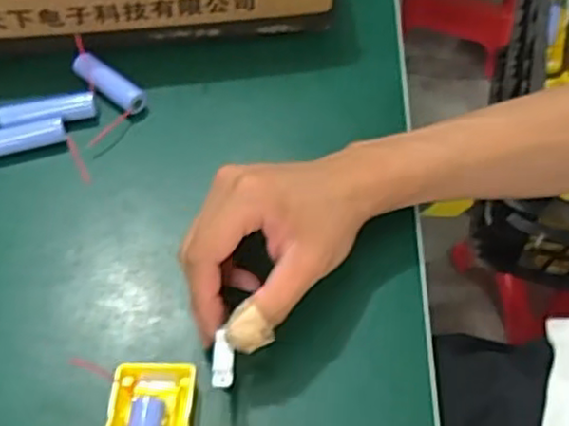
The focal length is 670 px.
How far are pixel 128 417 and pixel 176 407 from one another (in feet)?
0.089

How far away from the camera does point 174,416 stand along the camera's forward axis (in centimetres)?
37.6

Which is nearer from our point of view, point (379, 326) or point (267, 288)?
point (267, 288)

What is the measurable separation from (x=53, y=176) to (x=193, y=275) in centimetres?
17.1

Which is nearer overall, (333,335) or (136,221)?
(333,335)

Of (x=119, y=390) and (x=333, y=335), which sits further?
(x=333, y=335)

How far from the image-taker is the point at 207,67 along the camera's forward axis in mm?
537

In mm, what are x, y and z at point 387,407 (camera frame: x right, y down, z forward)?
(58, 109, 389)

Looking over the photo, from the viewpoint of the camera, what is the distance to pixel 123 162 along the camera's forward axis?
19.13 inches

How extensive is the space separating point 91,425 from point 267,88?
0.279 metres

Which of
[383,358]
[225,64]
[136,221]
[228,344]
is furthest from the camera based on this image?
[225,64]

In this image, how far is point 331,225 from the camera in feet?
1.246

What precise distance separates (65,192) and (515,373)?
33.1 centimetres

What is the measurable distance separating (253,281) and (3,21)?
281 mm

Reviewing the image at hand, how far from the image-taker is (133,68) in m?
0.522

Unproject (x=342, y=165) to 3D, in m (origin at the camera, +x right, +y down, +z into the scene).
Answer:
(0.036, -0.030, 0.409)

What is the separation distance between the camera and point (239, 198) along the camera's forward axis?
0.365 m

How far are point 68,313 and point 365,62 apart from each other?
0.303 metres

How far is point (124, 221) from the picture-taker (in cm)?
45.6

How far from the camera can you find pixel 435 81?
158.9cm

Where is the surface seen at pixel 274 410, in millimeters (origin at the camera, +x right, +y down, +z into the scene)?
(-5, 108, 384)

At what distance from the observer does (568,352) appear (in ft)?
1.482

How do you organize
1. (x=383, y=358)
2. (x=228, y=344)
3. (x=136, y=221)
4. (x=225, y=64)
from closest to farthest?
(x=228, y=344)
(x=383, y=358)
(x=136, y=221)
(x=225, y=64)
